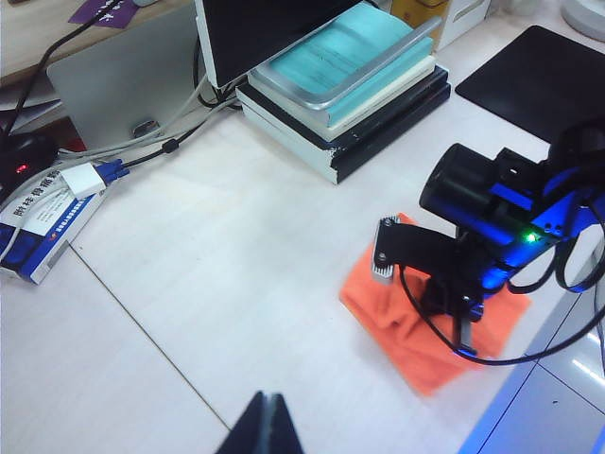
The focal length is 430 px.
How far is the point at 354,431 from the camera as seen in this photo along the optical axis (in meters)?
0.440

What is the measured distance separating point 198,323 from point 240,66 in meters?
0.296

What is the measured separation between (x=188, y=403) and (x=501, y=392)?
33.6cm

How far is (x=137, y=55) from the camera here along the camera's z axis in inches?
22.83

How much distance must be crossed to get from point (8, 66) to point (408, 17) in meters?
0.619

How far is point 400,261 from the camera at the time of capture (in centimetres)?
41.5

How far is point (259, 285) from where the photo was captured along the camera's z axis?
532 millimetres

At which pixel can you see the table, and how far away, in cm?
[237,246], 56.4 cm

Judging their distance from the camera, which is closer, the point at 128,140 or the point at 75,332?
the point at 75,332

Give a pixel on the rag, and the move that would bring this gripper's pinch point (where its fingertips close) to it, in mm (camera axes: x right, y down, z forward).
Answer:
(416, 351), offset (127, 100, 386)

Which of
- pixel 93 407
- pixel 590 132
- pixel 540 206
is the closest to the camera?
pixel 590 132

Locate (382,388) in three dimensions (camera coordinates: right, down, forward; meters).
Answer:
(0.078, 0.173, 0.466)

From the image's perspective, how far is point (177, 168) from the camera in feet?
2.095

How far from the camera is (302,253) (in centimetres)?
56.1

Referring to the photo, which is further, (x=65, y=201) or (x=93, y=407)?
(x=65, y=201)

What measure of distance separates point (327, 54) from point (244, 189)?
241 mm

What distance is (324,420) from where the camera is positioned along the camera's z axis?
0.445m

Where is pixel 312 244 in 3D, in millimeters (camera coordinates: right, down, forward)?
(2, 22, 570)

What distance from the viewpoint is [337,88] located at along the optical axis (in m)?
0.595
